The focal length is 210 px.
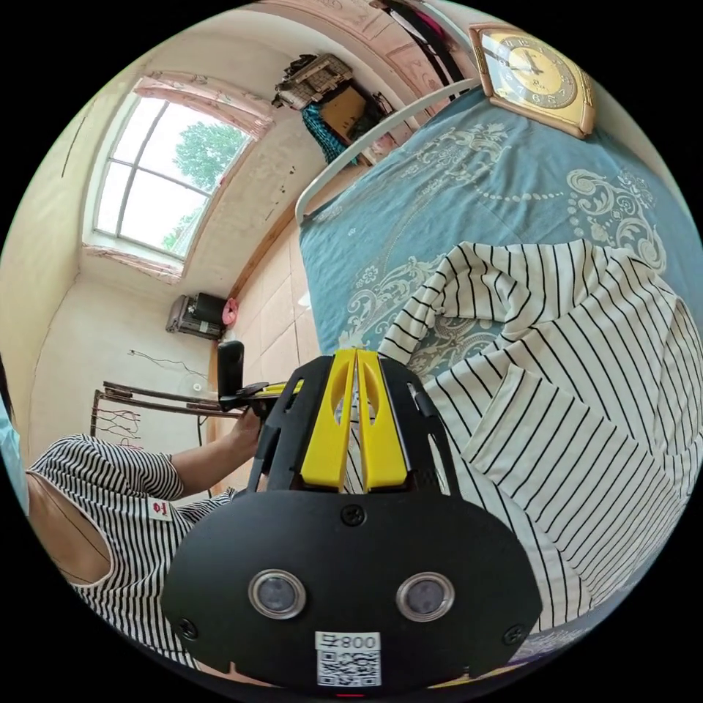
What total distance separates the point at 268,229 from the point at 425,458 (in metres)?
2.839

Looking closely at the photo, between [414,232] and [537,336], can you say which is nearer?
[537,336]

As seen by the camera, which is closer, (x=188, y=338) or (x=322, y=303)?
(x=322, y=303)

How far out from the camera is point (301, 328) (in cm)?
144.5

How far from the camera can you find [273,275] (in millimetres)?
1972

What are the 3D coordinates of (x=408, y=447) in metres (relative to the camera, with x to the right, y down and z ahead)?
(0.019, 0.031, 0.068)

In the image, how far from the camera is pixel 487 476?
0.189 metres

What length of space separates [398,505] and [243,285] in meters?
3.260

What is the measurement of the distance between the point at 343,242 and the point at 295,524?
53.1 centimetres

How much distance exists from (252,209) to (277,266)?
0.827 m

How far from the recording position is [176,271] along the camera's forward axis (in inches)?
81.21

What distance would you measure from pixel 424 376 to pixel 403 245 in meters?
0.244

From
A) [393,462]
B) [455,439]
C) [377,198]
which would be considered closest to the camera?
[393,462]

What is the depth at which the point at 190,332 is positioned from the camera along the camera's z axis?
7.949 feet

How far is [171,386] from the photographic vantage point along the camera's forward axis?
2.059 metres

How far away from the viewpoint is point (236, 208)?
5.699 ft

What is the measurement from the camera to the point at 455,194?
0.937 feet

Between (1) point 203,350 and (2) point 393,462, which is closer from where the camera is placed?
(2) point 393,462

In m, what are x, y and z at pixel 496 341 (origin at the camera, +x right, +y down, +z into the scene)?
(0.175, -0.021, 0.217)

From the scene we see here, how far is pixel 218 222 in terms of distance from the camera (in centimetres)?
178.4

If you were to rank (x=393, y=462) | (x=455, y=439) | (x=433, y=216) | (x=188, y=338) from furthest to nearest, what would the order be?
(x=188, y=338) > (x=433, y=216) > (x=455, y=439) > (x=393, y=462)

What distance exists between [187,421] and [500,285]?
3.228m

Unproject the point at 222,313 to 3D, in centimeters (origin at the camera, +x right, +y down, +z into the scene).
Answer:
(-193.3, -66.6, 262.2)
